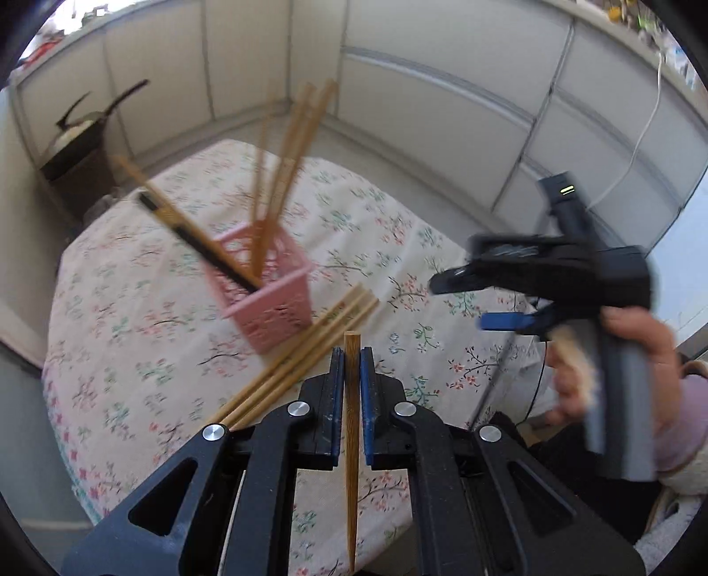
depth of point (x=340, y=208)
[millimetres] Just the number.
381

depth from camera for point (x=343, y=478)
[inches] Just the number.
7.9

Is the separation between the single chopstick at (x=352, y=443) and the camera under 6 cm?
no

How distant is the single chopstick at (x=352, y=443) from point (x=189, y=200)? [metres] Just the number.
0.422

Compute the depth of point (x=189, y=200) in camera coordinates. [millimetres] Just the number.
364

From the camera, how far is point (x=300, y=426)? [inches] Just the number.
2.8

